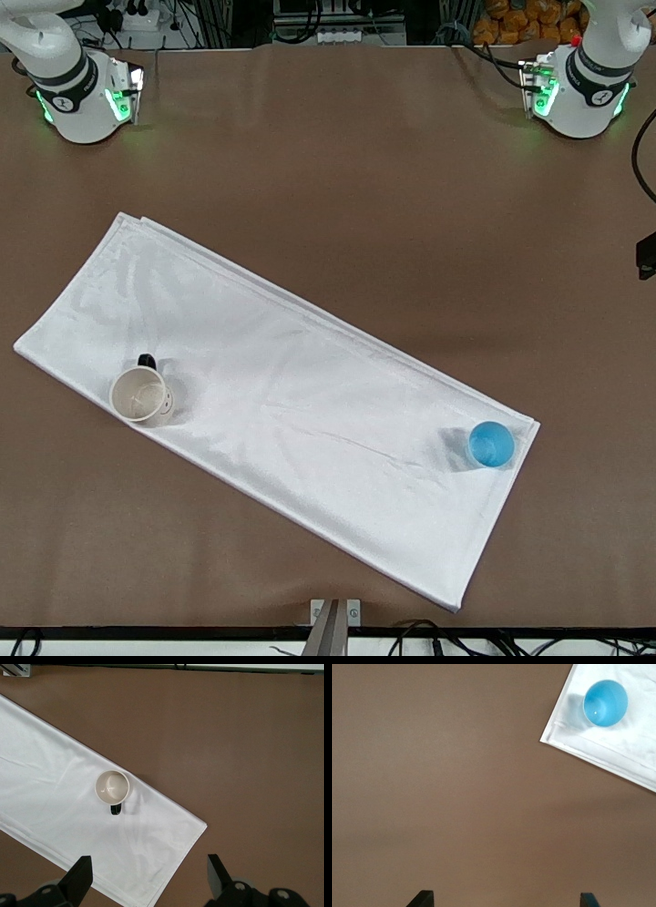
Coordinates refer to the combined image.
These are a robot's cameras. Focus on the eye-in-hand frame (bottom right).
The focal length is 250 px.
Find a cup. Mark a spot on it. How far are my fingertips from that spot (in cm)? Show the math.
Where the fingertips would meet: at (507, 904), depth: about 16.4 cm
Cup: at (604, 702), depth: about 47.2 cm
Forward = object depth - fingertip depth = 47.2 - 16.4 = 30.8 cm
Right of the fingertips: about 16.6 cm
Down from the fingertips: about -26.8 cm
Distance = sqrt(forward^2 + right^2 + down^2) = sqrt(30.8^2 + 16.6^2 + (-26.8)^2) = 44.1 cm
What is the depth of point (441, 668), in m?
0.48
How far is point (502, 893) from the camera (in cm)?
59.4
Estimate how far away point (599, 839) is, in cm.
56.0
